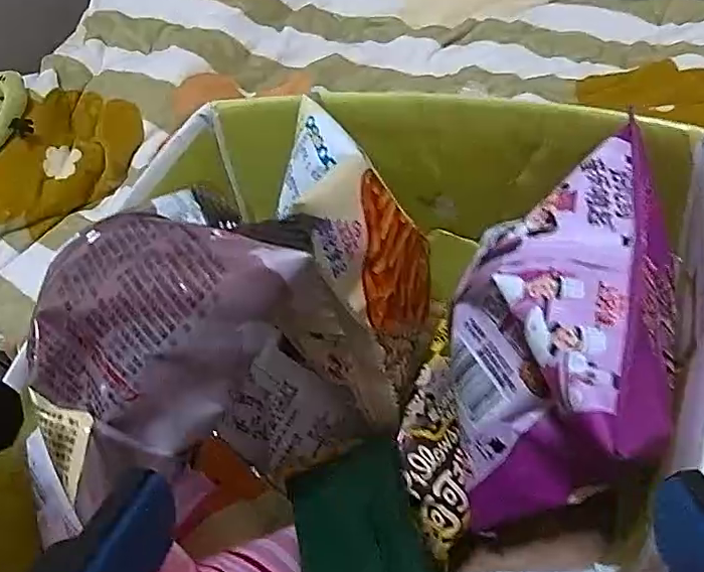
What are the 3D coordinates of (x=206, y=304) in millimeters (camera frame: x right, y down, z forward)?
(-37, 5, 154)

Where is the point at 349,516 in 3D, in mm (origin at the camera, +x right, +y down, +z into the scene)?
(-2, 77, 199)

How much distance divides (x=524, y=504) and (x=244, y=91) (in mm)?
772

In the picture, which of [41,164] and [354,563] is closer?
[354,563]

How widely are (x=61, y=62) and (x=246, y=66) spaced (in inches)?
12.99

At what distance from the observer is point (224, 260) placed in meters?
0.16

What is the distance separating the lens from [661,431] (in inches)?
6.01

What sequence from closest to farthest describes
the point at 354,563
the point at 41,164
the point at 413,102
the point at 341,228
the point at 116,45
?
the point at 354,563 < the point at 341,228 < the point at 413,102 < the point at 41,164 < the point at 116,45

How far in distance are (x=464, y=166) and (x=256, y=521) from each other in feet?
0.59

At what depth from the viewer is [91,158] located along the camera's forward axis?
799 mm

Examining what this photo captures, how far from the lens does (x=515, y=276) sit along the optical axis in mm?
182

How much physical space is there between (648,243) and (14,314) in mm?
756

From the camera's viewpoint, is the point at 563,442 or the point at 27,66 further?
the point at 27,66

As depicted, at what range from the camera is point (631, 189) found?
185 mm

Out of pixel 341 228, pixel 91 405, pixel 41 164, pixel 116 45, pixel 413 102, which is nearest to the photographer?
pixel 91 405

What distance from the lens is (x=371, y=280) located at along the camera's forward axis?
0.22 m

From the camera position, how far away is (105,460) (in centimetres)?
14.9

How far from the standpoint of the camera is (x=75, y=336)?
0.15 meters

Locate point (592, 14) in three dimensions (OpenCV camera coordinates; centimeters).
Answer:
(33.8, -39.5, 78.2)

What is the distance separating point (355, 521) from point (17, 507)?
14.7 cm

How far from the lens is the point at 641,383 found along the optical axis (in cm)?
15.1

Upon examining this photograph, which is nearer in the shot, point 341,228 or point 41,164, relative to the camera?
point 341,228

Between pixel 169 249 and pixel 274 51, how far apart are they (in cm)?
81.7
